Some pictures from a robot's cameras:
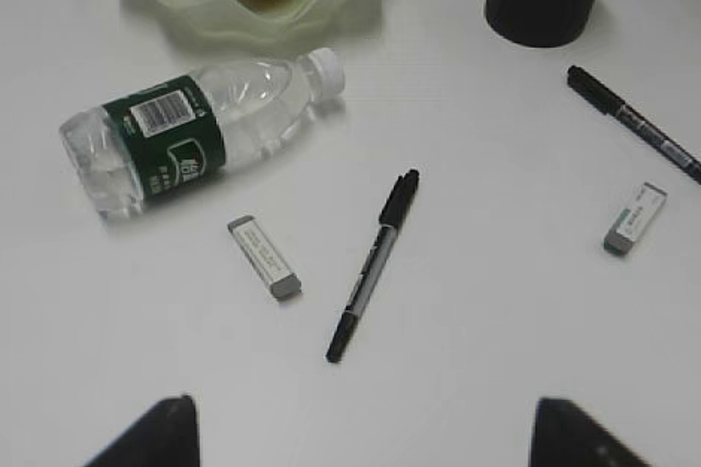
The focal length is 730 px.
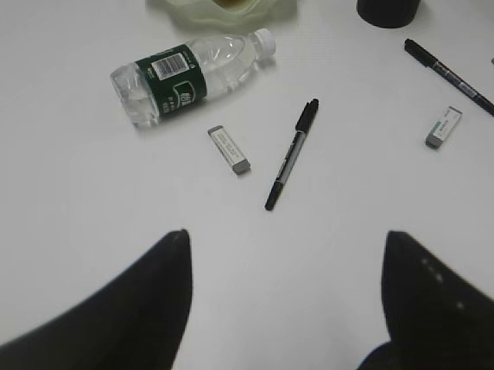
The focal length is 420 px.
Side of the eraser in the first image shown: right.
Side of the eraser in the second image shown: right.
